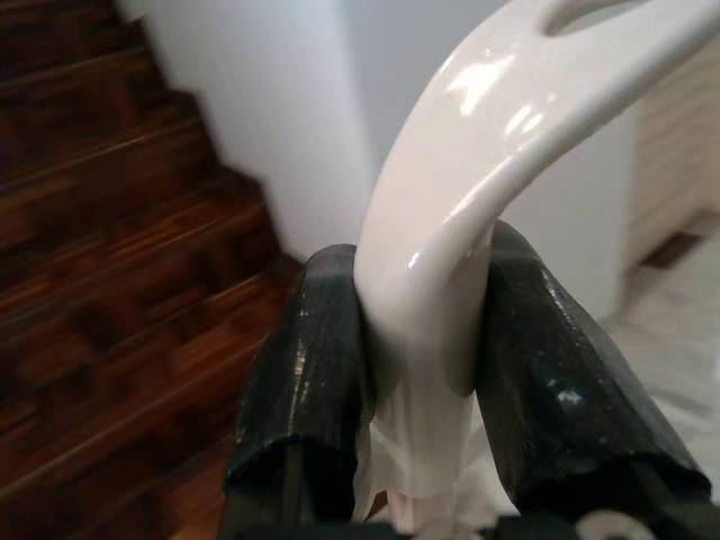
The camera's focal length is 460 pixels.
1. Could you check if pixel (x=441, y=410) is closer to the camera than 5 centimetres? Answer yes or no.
no
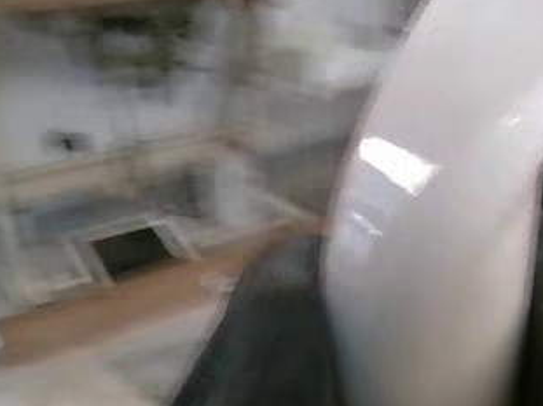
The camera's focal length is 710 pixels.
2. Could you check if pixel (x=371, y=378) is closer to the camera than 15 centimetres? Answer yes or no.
yes
